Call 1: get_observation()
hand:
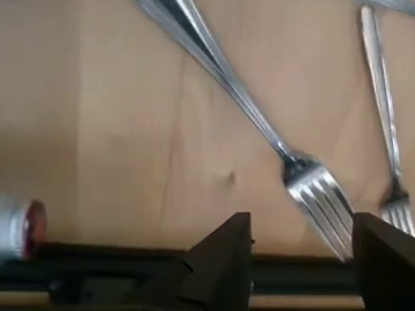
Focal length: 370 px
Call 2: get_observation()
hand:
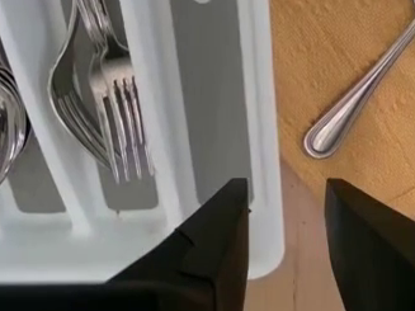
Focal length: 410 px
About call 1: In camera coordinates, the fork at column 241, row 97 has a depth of 0.197 m.
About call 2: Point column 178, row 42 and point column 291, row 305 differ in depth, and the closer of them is point column 178, row 42.
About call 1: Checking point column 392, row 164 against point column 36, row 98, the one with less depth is point column 36, row 98.
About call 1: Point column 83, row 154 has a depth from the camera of 0.210 m.
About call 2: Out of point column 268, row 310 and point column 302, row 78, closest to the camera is point column 302, row 78.
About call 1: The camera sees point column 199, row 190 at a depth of 0.225 m.
